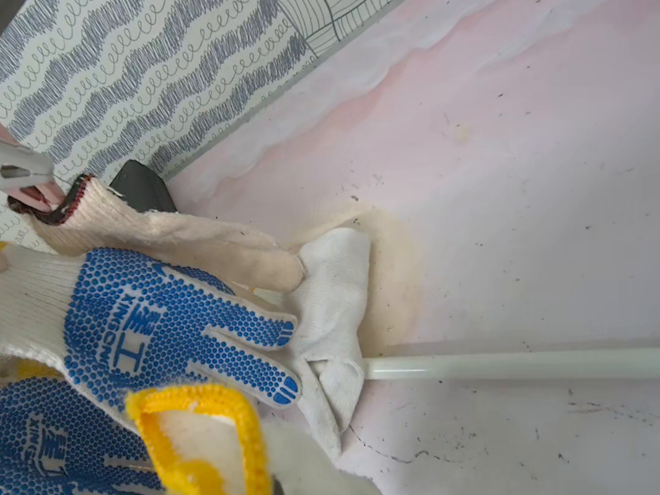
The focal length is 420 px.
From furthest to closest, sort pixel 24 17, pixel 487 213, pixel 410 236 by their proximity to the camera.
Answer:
1. pixel 24 17
2. pixel 410 236
3. pixel 487 213

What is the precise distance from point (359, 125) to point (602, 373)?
10.32 inches

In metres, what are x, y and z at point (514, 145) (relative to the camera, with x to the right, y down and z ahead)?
(0.120, -0.063, 0.318)

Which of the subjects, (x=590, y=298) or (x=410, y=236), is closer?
(x=590, y=298)

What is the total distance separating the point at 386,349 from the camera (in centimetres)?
30.1

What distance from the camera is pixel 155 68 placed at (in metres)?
0.485

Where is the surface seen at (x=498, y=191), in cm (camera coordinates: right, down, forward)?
(10.7, -3.4, 31.0)

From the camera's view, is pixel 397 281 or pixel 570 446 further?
pixel 397 281

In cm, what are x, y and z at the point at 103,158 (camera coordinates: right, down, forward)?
(-34.0, -12.6, 57.5)

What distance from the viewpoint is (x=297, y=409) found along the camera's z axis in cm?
29.7

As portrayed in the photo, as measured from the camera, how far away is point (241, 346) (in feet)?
0.812

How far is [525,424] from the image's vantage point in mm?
245

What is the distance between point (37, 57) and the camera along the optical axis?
1.459 ft

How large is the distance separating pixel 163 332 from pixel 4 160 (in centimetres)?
11.0

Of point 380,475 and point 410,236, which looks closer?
point 380,475

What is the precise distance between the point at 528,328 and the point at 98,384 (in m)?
0.238

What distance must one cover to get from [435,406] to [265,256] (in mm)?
145

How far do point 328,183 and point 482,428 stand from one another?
22.7 centimetres

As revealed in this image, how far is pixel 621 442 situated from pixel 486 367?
0.210 ft

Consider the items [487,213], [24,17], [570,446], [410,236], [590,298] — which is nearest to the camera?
[570,446]

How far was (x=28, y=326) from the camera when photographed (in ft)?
0.552

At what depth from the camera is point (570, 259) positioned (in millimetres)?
270

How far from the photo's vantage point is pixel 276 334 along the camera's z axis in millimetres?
269
